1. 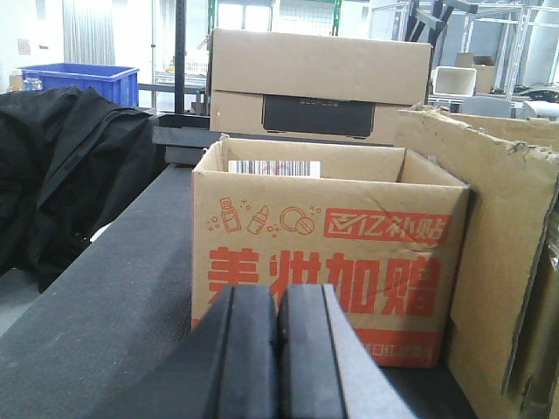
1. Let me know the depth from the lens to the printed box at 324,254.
32.1 centimeters
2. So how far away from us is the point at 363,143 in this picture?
93.7 centimeters
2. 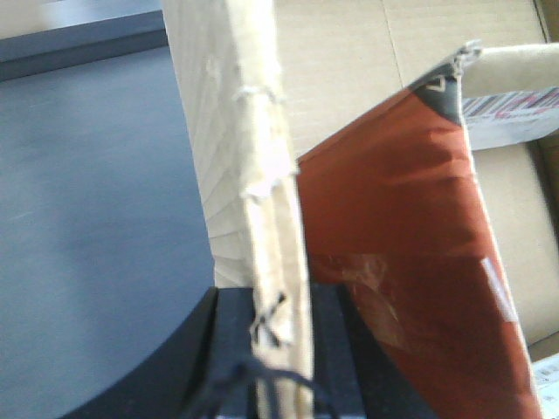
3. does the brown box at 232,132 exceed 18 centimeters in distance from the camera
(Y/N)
N
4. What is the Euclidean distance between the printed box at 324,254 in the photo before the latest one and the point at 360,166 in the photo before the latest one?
16.7 centimeters
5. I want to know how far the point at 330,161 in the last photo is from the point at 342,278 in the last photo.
5.6 centimeters
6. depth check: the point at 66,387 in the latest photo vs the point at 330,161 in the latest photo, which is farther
The point at 66,387 in the latest photo
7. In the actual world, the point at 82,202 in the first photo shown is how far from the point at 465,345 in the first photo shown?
95.7 centimeters
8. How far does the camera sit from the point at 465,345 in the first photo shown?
32.0 centimeters
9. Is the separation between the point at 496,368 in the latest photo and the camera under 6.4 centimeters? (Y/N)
N
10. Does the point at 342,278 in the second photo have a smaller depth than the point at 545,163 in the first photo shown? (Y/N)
Y
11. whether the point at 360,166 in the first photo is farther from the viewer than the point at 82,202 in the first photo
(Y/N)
N
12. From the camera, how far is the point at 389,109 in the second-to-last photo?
92.4 centimeters
